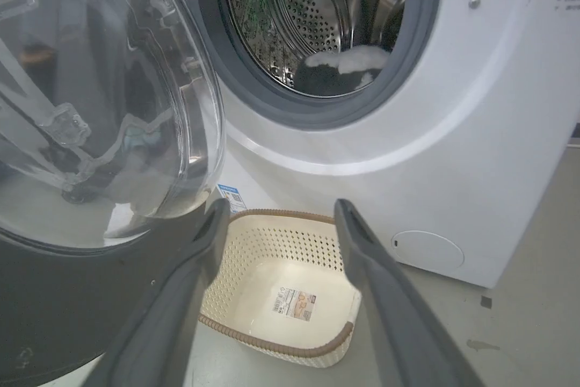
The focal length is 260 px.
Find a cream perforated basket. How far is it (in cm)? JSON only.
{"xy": [281, 297], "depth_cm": 55.5}
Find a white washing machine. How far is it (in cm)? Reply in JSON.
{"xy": [436, 144], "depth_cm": 31.6}
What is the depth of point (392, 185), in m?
0.395
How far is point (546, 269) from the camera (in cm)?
45.5
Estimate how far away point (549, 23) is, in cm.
19.7
